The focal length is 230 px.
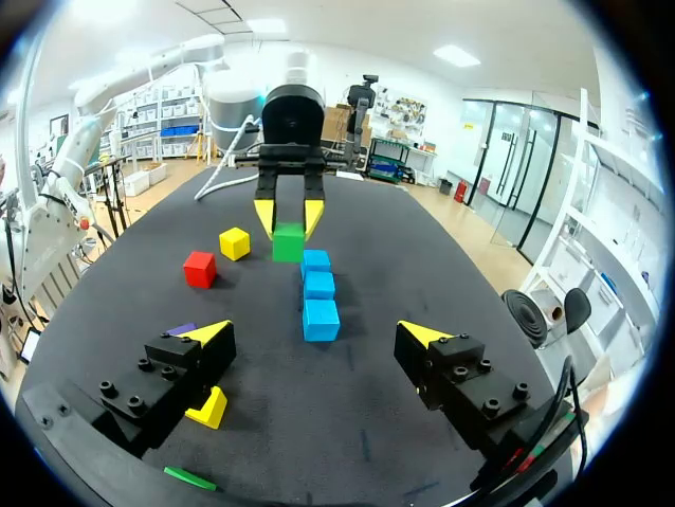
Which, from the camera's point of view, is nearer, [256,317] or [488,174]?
[256,317]

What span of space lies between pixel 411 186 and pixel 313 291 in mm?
4199

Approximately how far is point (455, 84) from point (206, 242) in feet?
17.851

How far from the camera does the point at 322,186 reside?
9.14 inches

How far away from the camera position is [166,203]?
0.370 m

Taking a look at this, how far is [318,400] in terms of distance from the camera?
6.13 inches

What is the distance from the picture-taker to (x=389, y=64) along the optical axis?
10.145ft

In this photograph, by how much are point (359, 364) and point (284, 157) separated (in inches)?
9.22

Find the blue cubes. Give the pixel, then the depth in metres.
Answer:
(318, 284), 0.232 metres

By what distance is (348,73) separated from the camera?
10.578ft

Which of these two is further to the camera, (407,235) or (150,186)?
(150,186)

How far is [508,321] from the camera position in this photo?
0.269m

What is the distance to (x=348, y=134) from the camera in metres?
2.356

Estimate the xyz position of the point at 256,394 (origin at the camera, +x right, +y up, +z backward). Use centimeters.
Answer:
(-6.3, -11.6, -14.7)

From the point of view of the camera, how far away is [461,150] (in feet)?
13.088

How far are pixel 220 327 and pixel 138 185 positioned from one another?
3.200m

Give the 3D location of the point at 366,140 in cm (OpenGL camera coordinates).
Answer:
(52.9, 195.8, -351.5)
